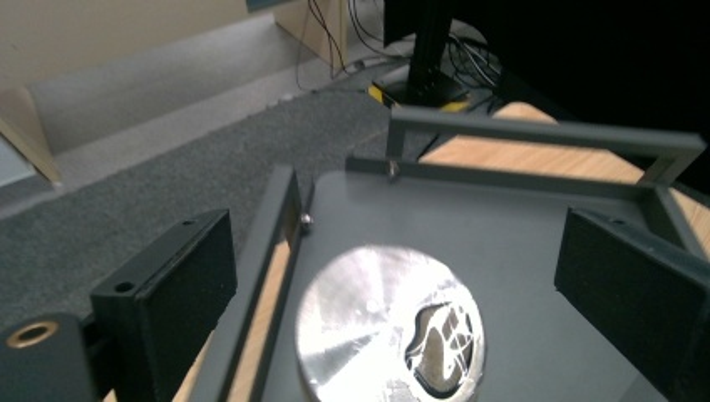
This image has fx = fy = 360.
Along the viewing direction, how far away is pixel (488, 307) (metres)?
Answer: around 0.352 metres
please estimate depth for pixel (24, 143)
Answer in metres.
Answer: around 1.319 metres
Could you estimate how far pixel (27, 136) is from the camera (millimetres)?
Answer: around 1374 millimetres
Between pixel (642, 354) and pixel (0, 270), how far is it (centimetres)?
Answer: around 169.2 centimetres
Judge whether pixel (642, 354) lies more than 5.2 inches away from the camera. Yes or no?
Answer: no
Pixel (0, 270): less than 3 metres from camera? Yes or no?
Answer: yes
